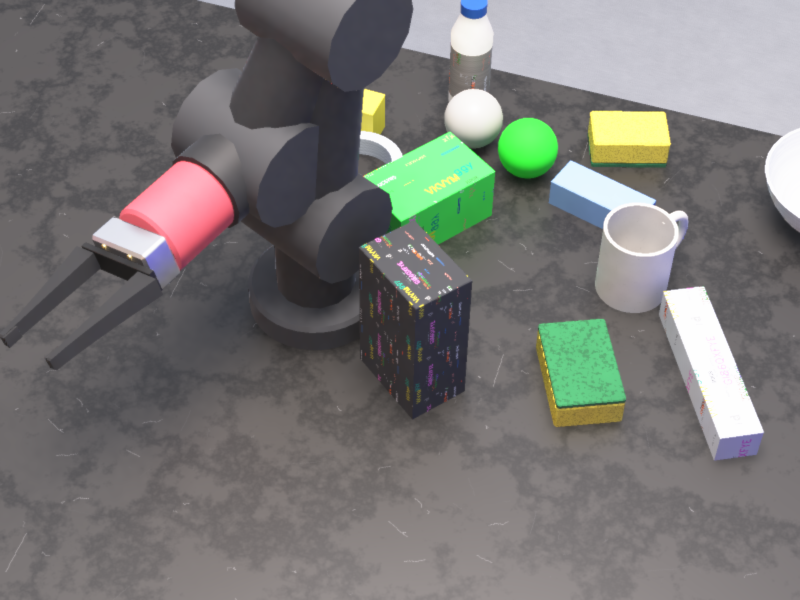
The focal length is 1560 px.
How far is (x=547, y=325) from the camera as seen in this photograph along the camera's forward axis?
1.56m

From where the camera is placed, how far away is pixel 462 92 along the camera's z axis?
176.0 centimetres

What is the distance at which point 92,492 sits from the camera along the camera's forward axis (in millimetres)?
1466

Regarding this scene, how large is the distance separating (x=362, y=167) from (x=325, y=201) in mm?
309

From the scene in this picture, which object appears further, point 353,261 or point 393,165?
point 393,165

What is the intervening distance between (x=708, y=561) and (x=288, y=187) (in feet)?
1.69

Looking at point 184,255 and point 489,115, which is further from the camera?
point 489,115

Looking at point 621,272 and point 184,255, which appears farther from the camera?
point 621,272

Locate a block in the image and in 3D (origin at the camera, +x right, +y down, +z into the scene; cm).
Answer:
(590, 194), at (20.7, -11.5, 168.9)

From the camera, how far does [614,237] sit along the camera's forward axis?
5.359 feet

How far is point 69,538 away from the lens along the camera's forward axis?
143.2 centimetres

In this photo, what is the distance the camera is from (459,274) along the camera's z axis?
4.697 ft

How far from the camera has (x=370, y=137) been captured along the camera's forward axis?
5.780ft

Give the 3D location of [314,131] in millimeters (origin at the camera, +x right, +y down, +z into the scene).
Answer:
(-77, -152, 1403)

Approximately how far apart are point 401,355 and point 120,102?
0.56 metres

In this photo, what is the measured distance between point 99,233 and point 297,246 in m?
0.20

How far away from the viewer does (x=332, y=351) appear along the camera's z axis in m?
1.58

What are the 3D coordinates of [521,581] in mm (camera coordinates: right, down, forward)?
(110, 255, 1407)

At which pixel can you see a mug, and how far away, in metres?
[636,272], 1.577 metres
